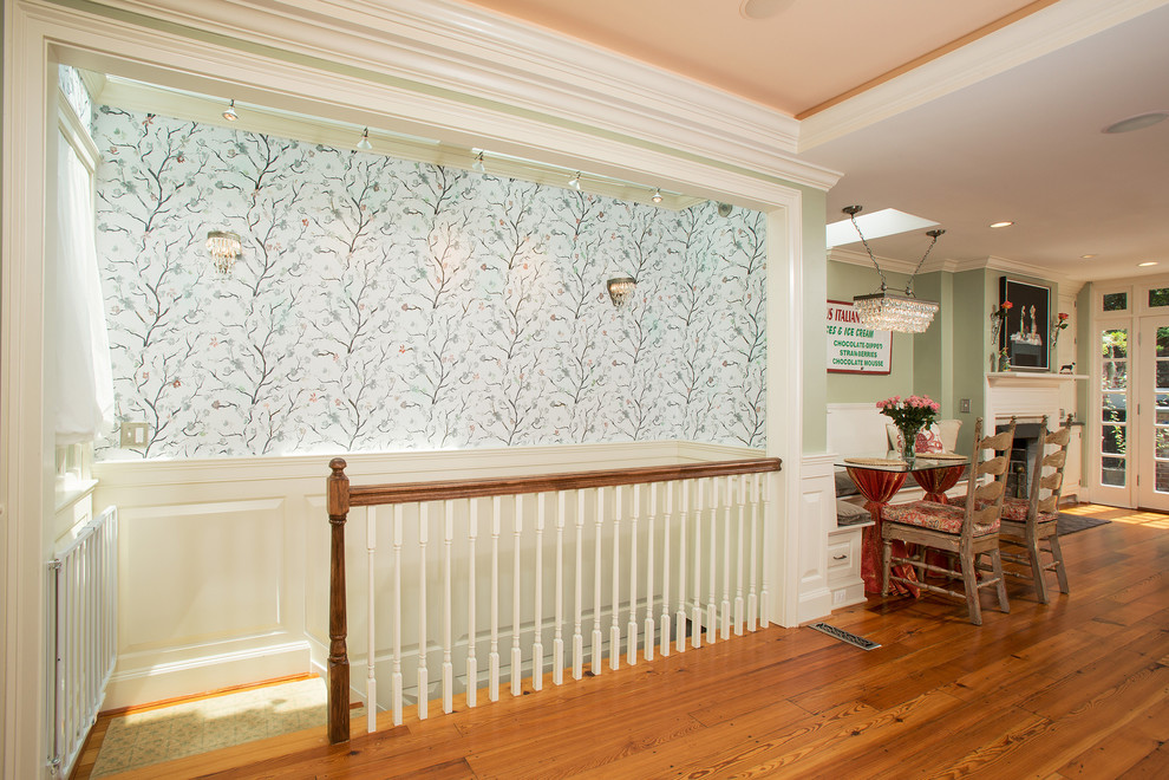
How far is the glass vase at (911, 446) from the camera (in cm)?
394.3
